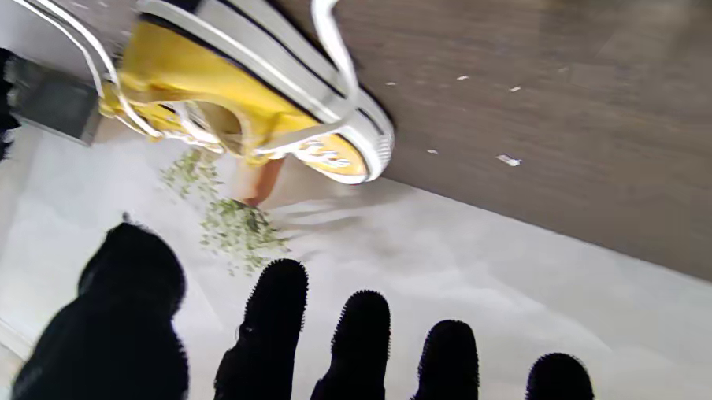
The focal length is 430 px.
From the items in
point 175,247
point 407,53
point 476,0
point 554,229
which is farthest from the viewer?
point 175,247

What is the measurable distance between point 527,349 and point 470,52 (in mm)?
427

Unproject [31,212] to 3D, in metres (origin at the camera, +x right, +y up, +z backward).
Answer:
(-0.631, -0.022, -0.785)

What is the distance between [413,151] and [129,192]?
21.86 inches

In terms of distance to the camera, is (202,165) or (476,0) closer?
(476,0)

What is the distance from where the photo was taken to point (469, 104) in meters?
0.25

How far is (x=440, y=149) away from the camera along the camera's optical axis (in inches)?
14.38

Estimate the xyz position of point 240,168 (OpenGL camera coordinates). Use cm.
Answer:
(-18.3, 4.8, -67.1)

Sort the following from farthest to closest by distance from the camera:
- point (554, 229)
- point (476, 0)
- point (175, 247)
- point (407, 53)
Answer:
point (175, 247), point (554, 229), point (407, 53), point (476, 0)

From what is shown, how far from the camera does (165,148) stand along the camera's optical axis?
28.24 inches

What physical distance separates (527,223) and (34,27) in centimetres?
63.6

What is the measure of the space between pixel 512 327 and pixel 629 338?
4.70 inches

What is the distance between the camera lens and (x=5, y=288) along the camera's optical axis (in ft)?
2.58

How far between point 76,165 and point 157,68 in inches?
28.25

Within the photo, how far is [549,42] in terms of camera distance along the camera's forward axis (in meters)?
0.16

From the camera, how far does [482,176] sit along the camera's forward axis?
0.40m

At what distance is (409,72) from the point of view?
0.24m

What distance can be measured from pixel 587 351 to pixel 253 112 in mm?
467

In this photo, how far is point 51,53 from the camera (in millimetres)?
628

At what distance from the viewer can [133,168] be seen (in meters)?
0.73

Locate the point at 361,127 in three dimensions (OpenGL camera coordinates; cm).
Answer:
(0.3, 4.6, -28.4)

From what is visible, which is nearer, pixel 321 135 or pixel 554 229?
pixel 321 135

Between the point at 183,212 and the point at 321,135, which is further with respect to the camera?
the point at 183,212
